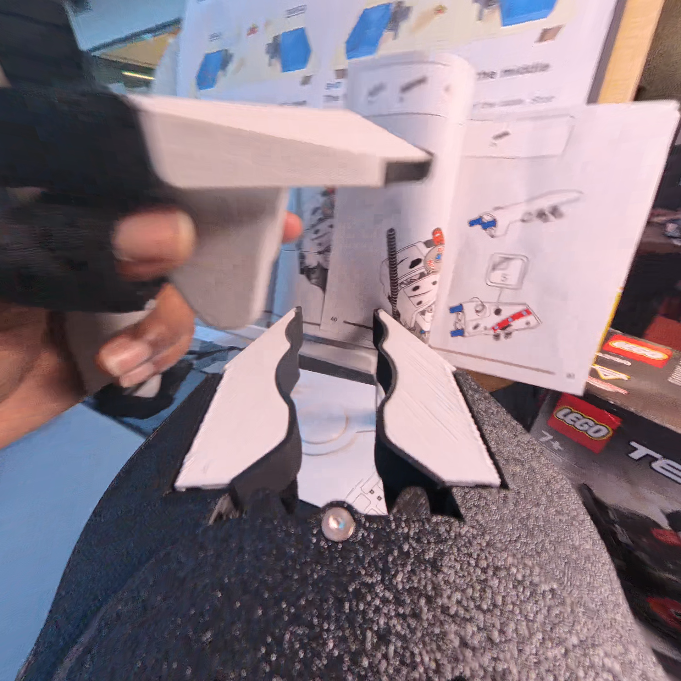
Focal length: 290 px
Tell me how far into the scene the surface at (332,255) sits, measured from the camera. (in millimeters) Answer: It's 161 mm away.
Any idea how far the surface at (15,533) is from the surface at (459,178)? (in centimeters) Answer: The distance is about 44.2 cm.
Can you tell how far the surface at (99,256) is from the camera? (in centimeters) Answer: 6.5 cm, roughly.
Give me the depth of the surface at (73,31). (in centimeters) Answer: Depth: 398.1 cm.
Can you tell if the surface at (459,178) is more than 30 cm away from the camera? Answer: no
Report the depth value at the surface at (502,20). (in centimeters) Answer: It's roughly 13.8 cm from the lens.
